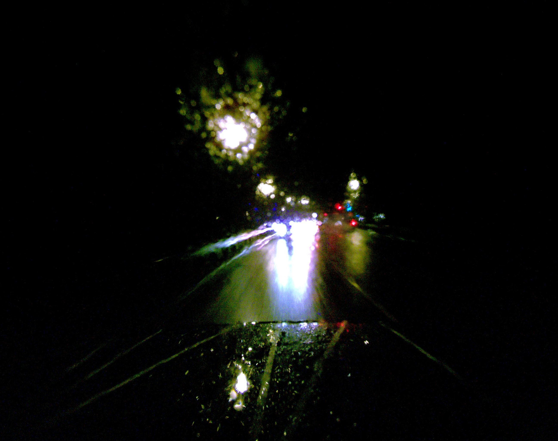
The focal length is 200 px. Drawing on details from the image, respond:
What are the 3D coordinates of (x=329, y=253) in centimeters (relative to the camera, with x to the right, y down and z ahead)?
(233, 146, 928)

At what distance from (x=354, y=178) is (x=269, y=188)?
92.0 ft

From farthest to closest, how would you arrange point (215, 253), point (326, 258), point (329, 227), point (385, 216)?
1. point (385, 216)
2. point (329, 227)
3. point (326, 258)
4. point (215, 253)

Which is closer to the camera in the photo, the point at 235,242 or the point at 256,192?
the point at 235,242

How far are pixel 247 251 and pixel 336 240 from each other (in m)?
7.27

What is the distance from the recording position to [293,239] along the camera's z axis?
662 inches

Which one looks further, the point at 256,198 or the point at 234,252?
the point at 256,198

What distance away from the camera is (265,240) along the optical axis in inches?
636

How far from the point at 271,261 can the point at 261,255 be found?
54.8 inches

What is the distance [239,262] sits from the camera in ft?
26.3

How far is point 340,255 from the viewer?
8.78 m

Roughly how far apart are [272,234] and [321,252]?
36.9 feet

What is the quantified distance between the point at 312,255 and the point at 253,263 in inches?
109

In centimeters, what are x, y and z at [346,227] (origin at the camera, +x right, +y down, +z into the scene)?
(770, 55, 2274)

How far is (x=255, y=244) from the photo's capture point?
12.9 meters

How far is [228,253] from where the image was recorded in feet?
31.8

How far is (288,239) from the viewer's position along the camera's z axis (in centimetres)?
1698

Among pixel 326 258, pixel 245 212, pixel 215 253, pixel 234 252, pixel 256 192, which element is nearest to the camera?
pixel 215 253

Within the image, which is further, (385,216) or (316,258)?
(385,216)

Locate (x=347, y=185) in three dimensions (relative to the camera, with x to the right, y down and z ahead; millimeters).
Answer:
(19933, -10974, 57506)

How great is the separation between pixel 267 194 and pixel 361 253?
33656mm

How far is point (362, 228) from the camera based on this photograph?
2664cm

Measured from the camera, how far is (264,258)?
8.71m
